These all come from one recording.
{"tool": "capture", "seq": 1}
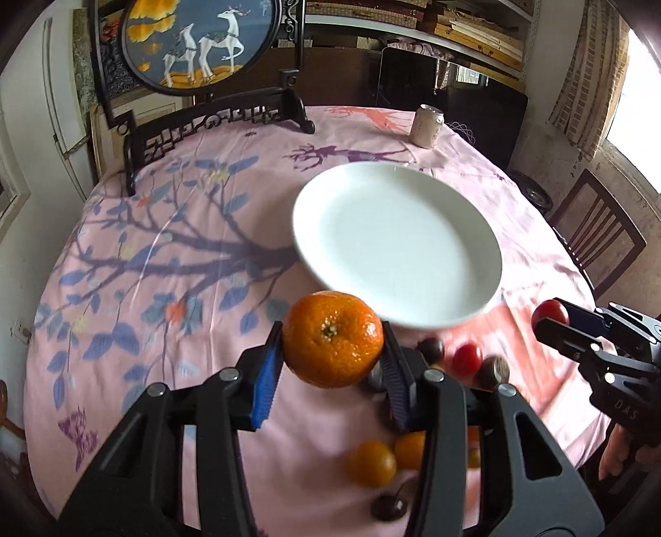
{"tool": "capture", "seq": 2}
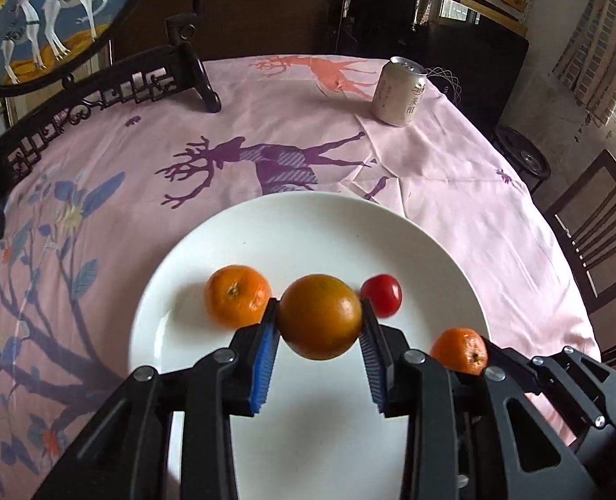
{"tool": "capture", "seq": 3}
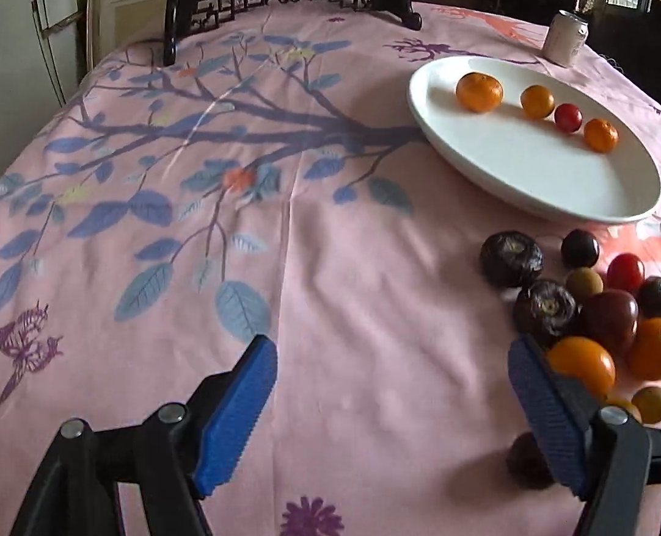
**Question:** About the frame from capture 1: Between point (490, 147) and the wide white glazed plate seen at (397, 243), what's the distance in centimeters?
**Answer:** 142.4 centimetres

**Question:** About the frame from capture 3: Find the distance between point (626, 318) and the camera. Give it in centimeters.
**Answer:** 15.6 centimetres

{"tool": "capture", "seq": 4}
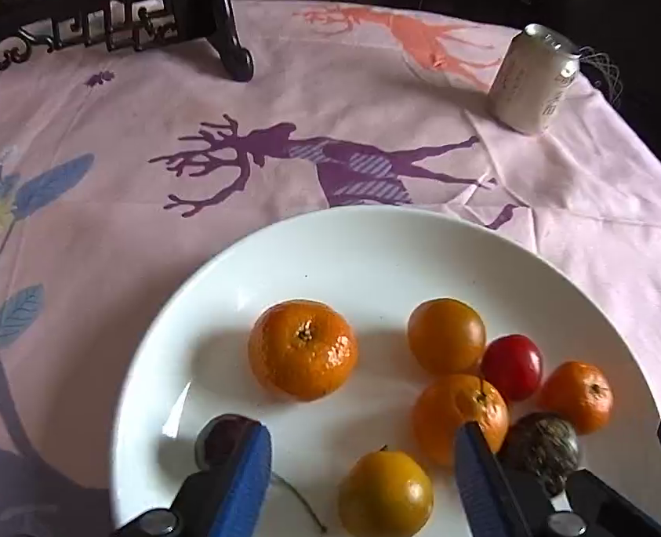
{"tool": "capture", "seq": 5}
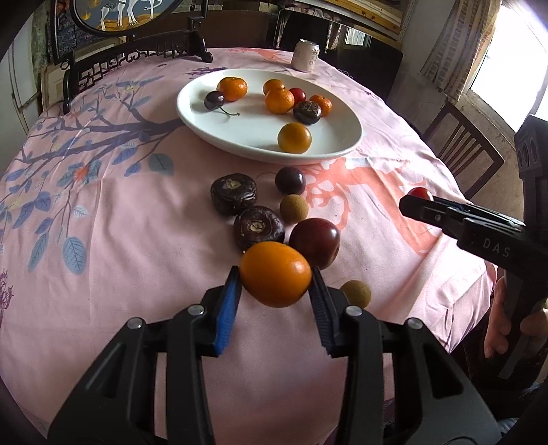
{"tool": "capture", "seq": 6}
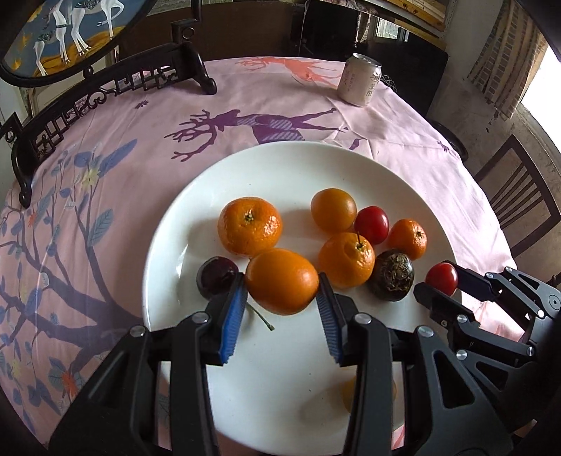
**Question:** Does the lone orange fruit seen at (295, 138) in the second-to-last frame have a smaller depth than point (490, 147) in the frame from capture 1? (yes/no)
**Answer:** yes

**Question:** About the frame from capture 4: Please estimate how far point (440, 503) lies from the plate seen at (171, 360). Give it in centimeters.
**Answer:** 13.0 centimetres

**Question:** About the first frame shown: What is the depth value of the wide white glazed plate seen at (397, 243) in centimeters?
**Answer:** 29.0 centimetres

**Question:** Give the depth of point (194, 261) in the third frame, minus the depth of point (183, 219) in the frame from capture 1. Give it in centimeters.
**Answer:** -7.9 centimetres

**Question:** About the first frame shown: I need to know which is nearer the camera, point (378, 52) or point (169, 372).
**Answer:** point (169, 372)

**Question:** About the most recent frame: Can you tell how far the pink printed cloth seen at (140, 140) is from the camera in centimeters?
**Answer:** 21.7 centimetres

